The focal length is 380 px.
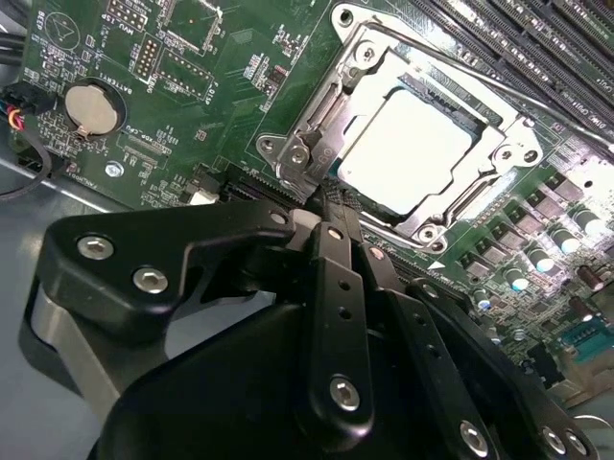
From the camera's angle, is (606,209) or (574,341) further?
(574,341)

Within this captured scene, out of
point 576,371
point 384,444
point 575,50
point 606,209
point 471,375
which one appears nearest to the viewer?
point 384,444

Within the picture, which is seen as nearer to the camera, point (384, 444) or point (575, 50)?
point (384, 444)

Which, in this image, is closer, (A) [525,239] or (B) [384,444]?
(B) [384,444]

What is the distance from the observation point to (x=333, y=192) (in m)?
0.15

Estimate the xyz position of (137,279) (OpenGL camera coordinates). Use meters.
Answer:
(-0.031, -0.009, -0.069)

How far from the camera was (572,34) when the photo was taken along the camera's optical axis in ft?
0.42

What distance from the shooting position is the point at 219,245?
0.09m

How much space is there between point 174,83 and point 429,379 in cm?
13.5

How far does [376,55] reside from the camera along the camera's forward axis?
133mm

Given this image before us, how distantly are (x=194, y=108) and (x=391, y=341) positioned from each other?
117 mm

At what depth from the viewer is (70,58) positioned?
0.14 meters

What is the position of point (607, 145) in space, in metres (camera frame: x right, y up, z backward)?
(0.120, 0.033, -0.149)

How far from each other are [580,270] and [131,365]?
8.13 inches

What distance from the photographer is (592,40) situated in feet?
0.43

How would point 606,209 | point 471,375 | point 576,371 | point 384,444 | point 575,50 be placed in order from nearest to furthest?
point 384,444
point 471,375
point 575,50
point 606,209
point 576,371

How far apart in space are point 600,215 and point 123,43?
0.21m

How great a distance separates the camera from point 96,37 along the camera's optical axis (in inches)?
5.45

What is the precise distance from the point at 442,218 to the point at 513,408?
101 millimetres

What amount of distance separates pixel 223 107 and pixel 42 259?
3.94 inches

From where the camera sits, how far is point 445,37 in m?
0.13

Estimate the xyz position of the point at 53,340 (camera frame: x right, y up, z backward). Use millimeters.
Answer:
(-48, -22, -72)

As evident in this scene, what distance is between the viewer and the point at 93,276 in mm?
65
